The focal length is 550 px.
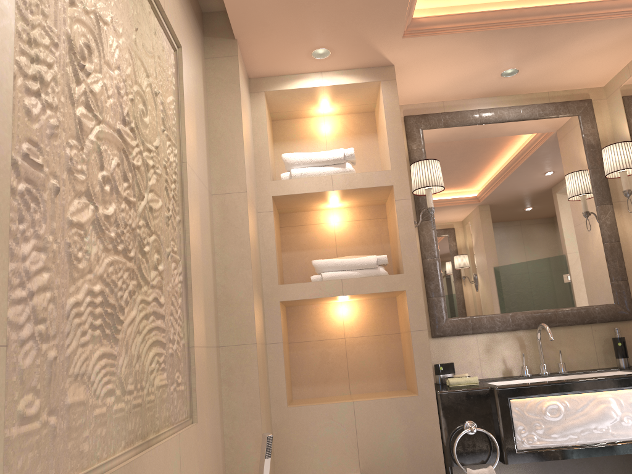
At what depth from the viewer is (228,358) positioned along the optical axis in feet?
7.24

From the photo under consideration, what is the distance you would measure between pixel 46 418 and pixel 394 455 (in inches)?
74.7

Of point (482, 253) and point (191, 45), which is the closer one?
point (191, 45)

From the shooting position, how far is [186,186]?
1.91 metres

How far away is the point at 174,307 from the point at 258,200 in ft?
3.61

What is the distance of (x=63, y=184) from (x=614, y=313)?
9.69 feet

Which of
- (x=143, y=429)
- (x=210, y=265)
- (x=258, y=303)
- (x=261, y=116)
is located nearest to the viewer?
(x=143, y=429)

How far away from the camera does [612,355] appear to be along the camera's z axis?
9.88 feet

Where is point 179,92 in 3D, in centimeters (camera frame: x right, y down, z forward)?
(-49, -52, 198)

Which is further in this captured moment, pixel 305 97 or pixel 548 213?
pixel 548 213

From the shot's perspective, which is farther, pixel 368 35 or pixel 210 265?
pixel 368 35

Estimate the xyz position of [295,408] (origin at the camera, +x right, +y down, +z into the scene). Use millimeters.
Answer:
(-92, 790, 2516)

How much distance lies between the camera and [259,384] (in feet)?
7.20

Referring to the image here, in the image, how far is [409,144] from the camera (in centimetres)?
325

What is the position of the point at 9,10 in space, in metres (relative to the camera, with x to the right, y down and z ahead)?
(-0.47, -0.35, 0.84)

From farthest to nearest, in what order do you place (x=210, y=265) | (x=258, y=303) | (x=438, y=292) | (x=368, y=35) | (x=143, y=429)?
(x=438, y=292) > (x=368, y=35) > (x=258, y=303) > (x=210, y=265) > (x=143, y=429)

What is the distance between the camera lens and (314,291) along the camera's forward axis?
103 inches

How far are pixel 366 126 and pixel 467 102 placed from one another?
665 millimetres

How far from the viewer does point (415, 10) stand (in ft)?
8.63

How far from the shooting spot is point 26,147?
901mm

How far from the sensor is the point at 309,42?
2564 mm

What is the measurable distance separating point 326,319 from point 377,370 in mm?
378

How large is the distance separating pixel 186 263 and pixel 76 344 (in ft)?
2.79
